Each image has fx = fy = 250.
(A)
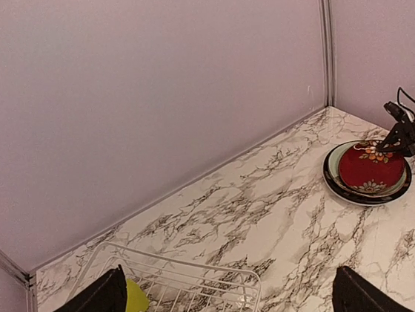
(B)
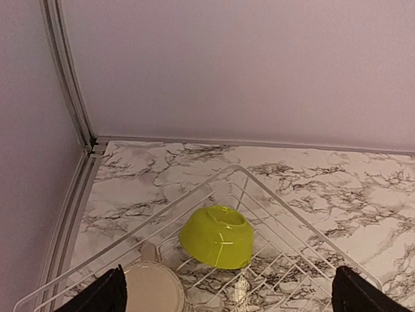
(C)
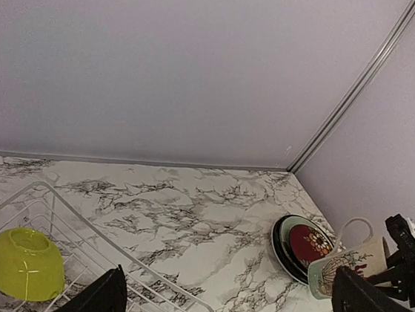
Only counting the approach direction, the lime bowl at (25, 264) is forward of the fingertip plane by 7 cm.
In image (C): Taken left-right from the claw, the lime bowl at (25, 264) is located 23 cm left.
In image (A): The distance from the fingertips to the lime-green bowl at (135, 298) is 34 cm.
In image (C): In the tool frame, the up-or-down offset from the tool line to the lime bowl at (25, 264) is 11 cm down.
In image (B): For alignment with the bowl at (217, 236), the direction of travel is left.
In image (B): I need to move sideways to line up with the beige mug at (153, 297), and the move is 7 cm left.
